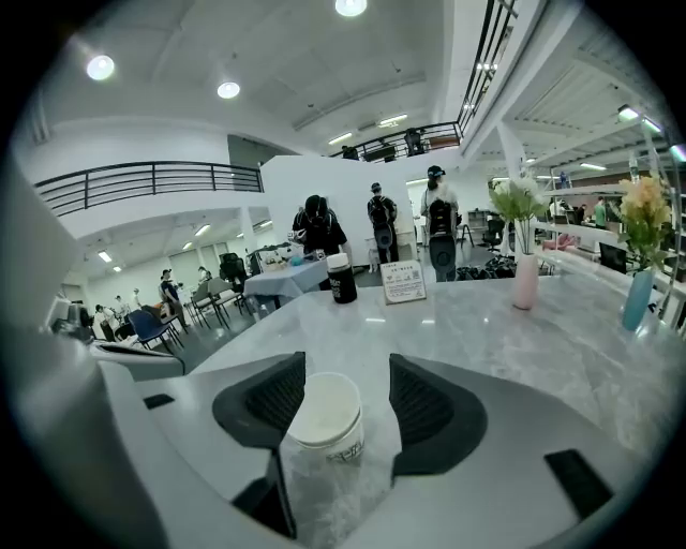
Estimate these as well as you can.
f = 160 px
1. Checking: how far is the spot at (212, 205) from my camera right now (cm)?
about 296.3 cm
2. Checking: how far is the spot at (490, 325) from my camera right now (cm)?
about 26.4 cm
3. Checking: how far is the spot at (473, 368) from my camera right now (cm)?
about 19.4 cm
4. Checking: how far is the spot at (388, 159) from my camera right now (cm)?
about 401.1 cm
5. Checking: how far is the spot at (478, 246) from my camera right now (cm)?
about 369.6 cm
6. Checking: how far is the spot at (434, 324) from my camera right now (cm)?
about 32.6 cm
